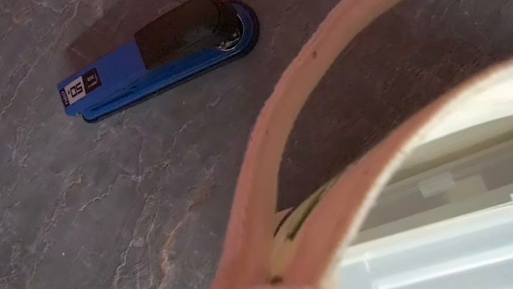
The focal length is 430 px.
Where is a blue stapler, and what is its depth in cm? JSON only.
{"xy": [159, 56], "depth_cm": 28.2}
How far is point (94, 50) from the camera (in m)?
0.35
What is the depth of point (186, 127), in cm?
33.5
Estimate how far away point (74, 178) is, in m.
0.35
